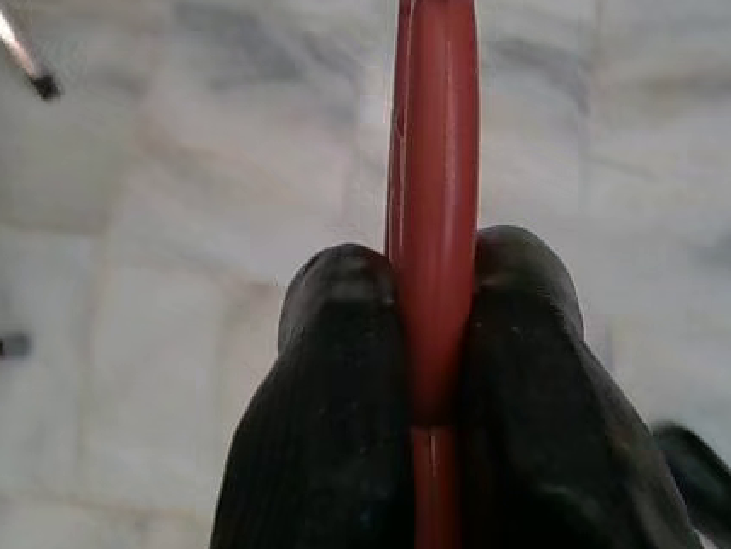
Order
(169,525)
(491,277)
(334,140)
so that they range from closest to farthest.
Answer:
(491,277) → (169,525) → (334,140)

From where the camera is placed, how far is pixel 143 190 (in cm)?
82.6

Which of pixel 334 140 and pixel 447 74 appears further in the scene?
pixel 334 140

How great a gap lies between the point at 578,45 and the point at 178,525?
0.74m

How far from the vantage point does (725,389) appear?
2.474ft

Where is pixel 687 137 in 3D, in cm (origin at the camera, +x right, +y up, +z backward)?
(40.0, 17.0, -84.1)

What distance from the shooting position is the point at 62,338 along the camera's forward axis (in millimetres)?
784

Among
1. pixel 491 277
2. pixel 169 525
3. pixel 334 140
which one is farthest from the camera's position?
pixel 334 140

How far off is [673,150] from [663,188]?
0.175ft

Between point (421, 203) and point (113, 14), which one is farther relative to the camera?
point (113, 14)

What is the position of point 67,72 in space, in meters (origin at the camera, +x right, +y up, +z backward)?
(-0.382, 0.259, -0.866)

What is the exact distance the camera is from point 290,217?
81.0 centimetres

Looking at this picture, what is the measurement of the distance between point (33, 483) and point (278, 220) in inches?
15.10

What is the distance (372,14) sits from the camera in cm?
87.5

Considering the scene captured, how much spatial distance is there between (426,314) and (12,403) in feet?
2.67

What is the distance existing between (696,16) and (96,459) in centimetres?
90.8

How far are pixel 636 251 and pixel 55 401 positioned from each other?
0.68 metres

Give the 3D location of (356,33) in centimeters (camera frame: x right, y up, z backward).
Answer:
(-1.0, 31.1, -86.9)

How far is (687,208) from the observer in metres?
0.82

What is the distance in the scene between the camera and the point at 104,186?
2.723 feet

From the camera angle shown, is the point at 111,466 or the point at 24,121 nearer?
the point at 111,466

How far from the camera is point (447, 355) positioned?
0.07 metres

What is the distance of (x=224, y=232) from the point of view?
0.81m
